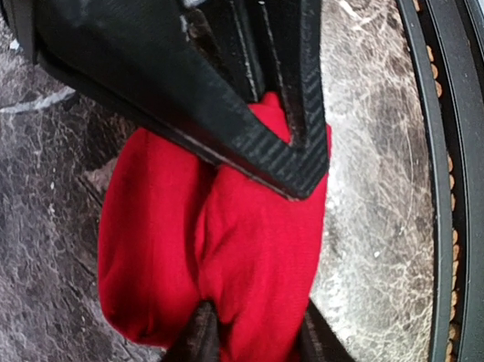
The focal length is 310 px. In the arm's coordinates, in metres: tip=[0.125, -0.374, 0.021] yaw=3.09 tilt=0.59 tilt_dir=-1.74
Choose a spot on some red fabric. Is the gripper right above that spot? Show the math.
Red fabric: pixel (192, 232)
Going straight down, the gripper lands at: (255, 307)
Gap right in the image ≈ -0.018 m
Gap up in the image ≈ 0.025 m
Image right, in the arm's axes = (cos(yaw), sin(yaw)) = (cos(3.09), sin(3.09)) = (-0.999, 0.052)
Image up, in the arm's axes = (-sin(yaw), cos(yaw)) = (-0.052, -0.999)
Move = gap right × image right + gap up × image up = -0.018 × (-0.999, 0.052) + 0.025 × (-0.052, -0.999) = (0.017, -0.026) m
Target = tip + move = (0.125, -0.374) + (0.017, -0.026) = (0.142, -0.400) m
Distance to move = √(0.017² + (-0.026)²) = 0.031 m
Lined up (within 0.02 m)? 0.031 ≥ 0.02, so no
